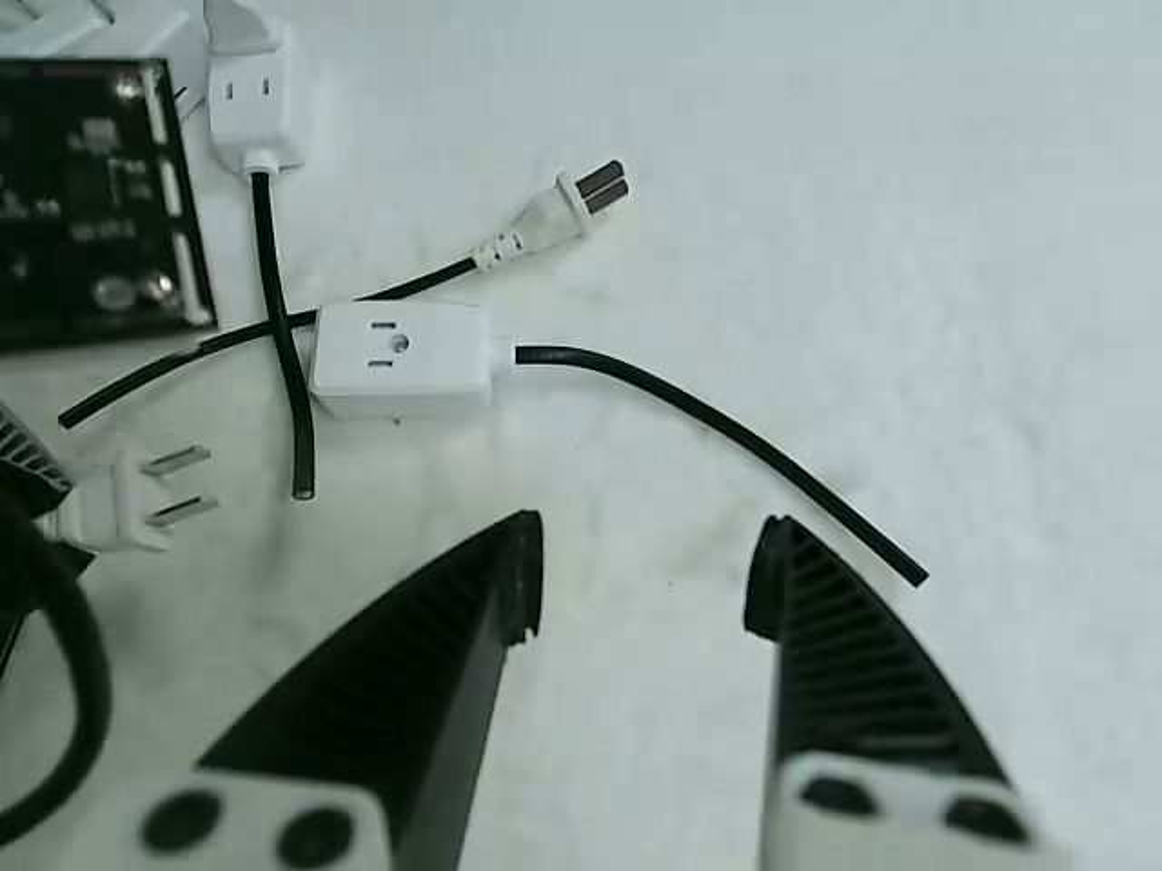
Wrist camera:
Where in the image can you see an outlet socket? column 403, row 358
